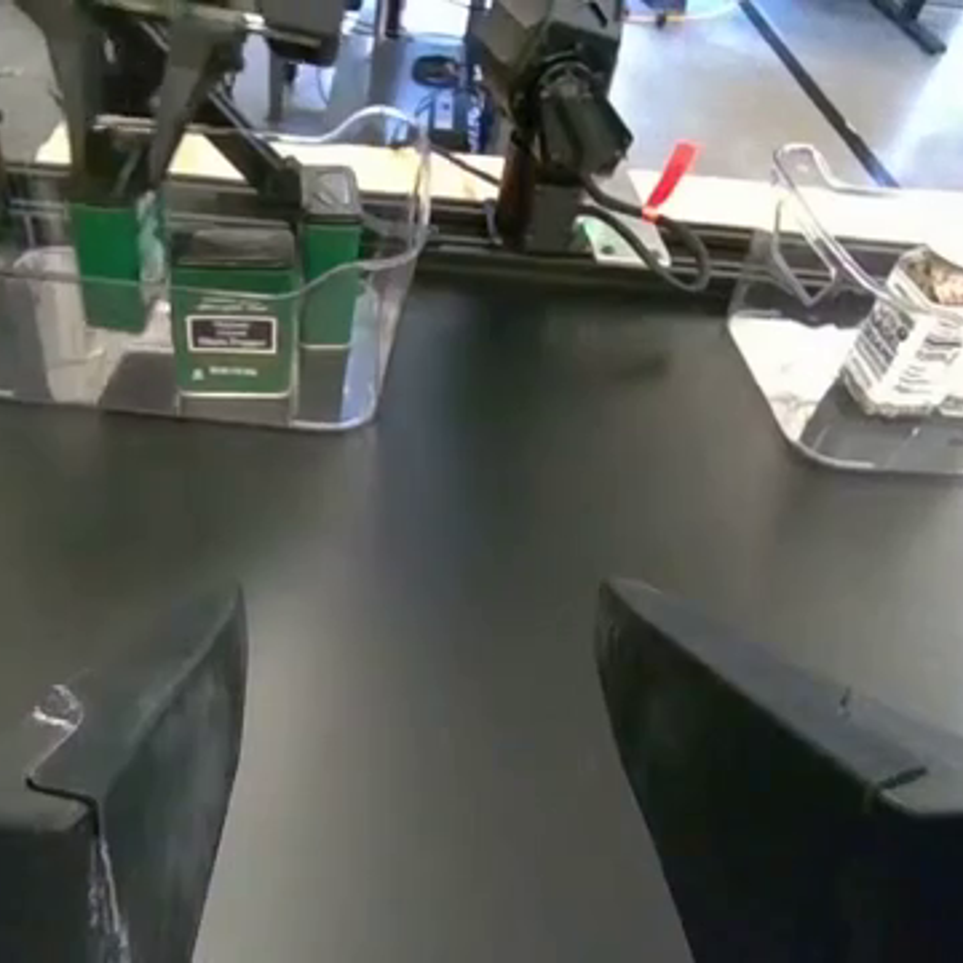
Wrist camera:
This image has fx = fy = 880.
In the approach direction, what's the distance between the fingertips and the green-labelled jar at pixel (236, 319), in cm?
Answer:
31.7 centimeters
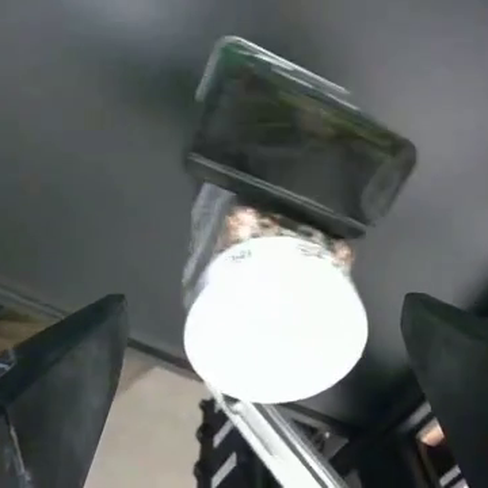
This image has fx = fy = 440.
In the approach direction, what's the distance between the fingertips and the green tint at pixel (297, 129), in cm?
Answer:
2.6 centimeters
